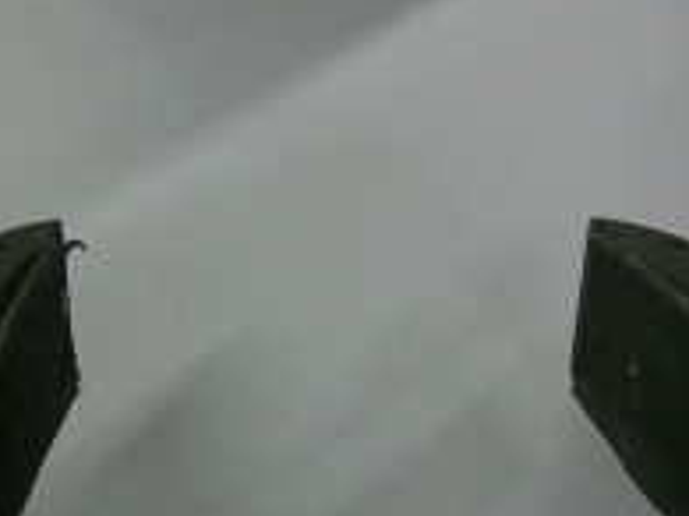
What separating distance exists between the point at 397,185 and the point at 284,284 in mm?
30

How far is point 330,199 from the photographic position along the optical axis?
142mm

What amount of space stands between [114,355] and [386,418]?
45 mm

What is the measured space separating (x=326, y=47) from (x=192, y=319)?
0.069 m

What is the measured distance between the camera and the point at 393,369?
4.92 inches

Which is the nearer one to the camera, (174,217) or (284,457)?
(284,457)

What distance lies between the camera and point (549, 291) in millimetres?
134

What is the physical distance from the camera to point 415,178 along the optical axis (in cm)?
14.5

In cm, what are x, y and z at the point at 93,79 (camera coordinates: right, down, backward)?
(-5.3, -3.8, -15.7)

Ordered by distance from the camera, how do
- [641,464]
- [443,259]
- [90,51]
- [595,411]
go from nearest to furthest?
[641,464] < [595,411] < [443,259] < [90,51]

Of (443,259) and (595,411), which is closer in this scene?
(595,411)

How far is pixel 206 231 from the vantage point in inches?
5.42

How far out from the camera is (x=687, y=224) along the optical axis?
142 mm

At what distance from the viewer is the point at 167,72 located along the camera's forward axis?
0.158m

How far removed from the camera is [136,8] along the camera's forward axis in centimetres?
16.8

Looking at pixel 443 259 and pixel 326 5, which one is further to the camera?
pixel 326 5

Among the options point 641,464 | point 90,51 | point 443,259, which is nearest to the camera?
point 641,464

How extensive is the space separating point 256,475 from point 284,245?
41 mm

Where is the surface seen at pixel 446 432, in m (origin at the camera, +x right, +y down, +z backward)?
(0.015, 0.026, -0.120)

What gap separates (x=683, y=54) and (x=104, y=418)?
0.136 metres

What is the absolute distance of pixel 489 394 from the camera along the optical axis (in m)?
0.124

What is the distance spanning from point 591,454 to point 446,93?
0.075 metres

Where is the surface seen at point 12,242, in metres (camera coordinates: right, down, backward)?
(-0.038, -0.002, -0.084)
